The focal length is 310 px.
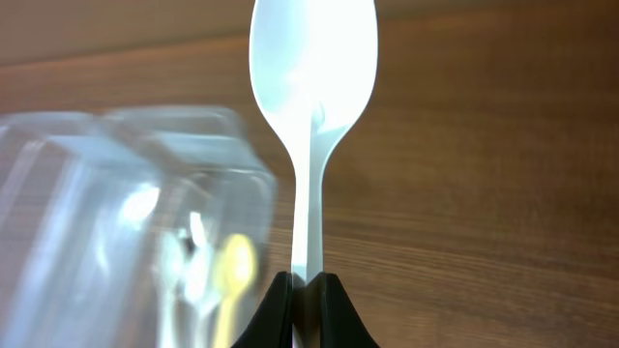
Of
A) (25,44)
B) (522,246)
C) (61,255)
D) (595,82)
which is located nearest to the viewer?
(522,246)

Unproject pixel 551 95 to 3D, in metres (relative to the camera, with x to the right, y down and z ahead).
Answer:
(0.202, -0.064, 0.256)

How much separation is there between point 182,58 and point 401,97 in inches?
11.09

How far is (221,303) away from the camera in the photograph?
0.271 metres

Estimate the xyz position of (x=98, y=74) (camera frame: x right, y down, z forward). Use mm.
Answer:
(-296, -139, 442)

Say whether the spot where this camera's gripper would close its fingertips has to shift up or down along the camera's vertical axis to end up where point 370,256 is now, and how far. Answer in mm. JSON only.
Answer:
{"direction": "down", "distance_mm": 32}

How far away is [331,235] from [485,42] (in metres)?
0.228

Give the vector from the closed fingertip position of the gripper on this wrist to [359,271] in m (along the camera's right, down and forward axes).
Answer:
(0.042, 0.044, 0.155)

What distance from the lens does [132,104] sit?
0.397 meters

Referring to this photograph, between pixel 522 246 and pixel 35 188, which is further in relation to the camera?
pixel 35 188

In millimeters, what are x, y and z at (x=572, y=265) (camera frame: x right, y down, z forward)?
(181, 63, 212)

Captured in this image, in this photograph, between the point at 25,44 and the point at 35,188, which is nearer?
the point at 35,188

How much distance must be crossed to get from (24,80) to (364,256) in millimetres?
586

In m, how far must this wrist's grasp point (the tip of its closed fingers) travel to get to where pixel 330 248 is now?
0.171

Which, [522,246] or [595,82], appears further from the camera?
[595,82]

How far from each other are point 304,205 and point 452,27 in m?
0.292

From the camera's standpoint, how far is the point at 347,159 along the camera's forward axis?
0.941 feet

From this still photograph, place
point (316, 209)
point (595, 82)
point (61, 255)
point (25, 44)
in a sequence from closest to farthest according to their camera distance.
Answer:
point (316, 209)
point (595, 82)
point (61, 255)
point (25, 44)

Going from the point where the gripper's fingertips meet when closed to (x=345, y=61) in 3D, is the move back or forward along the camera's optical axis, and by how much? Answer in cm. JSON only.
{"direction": "forward", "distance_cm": 3.4}

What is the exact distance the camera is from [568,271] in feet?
0.694

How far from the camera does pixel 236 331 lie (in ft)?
0.851

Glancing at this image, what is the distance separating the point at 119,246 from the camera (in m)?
0.325

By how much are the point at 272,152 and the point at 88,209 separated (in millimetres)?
228

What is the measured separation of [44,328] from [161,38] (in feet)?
1.203

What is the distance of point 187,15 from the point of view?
42.9 cm

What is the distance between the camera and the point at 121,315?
29.5 centimetres

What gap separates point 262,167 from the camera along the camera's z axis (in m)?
0.307
